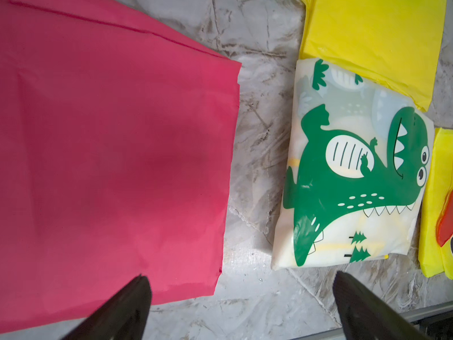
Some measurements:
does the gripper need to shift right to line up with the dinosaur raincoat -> Yes.
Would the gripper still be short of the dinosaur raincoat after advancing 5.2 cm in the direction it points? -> Yes.
